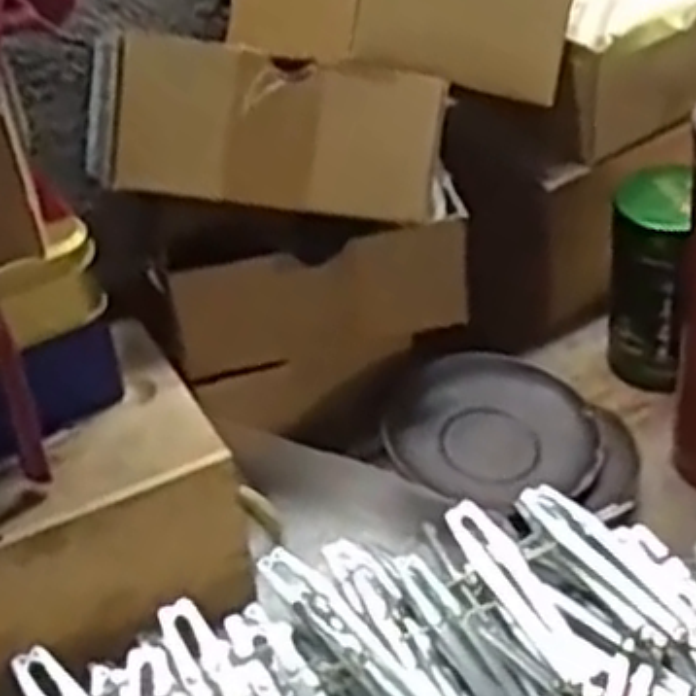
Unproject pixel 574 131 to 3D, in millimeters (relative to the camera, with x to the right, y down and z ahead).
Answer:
(128, -123, 720)

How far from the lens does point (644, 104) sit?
2.434 ft

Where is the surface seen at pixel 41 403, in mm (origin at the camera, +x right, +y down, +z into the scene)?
(-140, 26, 580)

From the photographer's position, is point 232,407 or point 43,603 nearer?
point 43,603

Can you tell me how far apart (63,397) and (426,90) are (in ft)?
0.739

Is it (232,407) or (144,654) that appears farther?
(232,407)

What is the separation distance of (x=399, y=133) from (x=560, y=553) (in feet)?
0.707

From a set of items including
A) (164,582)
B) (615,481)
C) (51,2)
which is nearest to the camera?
(51,2)

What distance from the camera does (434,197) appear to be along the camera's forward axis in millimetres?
639

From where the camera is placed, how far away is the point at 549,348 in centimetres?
77.7

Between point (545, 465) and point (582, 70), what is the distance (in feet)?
0.726

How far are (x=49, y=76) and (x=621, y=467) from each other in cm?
36.3

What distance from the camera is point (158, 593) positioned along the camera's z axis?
583 millimetres

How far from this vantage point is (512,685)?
1.838 feet

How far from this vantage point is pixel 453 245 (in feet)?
2.117

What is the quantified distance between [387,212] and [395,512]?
0.156 metres

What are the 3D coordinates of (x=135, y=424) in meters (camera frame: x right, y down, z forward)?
(-0.098, 0.036, 0.585)

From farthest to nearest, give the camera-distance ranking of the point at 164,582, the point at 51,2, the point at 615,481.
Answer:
the point at 615,481 → the point at 164,582 → the point at 51,2

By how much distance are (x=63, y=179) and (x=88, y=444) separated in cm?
18.2

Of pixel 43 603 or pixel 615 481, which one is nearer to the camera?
pixel 43 603

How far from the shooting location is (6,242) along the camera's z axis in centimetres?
52.1

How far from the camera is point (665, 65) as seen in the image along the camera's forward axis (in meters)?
0.739

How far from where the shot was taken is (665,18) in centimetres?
72.5
